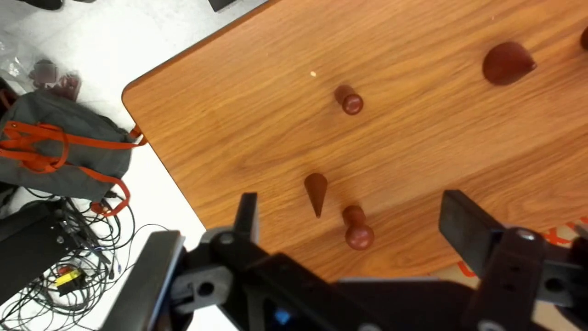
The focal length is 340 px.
Estimate the distance between the camera and the grey-and-orange bag at (74, 149). [centimetres] Use a full sentence.
Answer: The grey-and-orange bag at (74, 149) sits 100.9 cm from the camera.
Give me the depth of the spot at pixel (377, 311). [centimetres] Use a full sentence.
Answer: The range from the camera to the spot at pixel (377, 311) is 8.2 cm.
Is the gap between the camera and the spot at pixel (50, 251) smaller than 50 cm? Yes or no?
Answer: no
What's the z-distance of the spot at pixel (42, 258) from the camera? [centimetres] Use a full sentence.
Answer: Measured from the camera, the spot at pixel (42, 258) is 108.9 cm away.
Give me the depth of the spot at pixel (115, 208). [centimetres] Use a full sentence.
Answer: The depth of the spot at pixel (115, 208) is 116.8 cm.
what is distance of the spot at pixel (6, 159) to the camera
[centimetres] Use a full sentence.
Answer: Measured from the camera, the spot at pixel (6, 159) is 98.1 cm away.
What's the distance from my viewpoint to the spot at pixel (187, 22)? [centimetres] Use a full sentence.
Answer: Judging by eye, the spot at pixel (187, 22) is 102.0 cm from the camera.
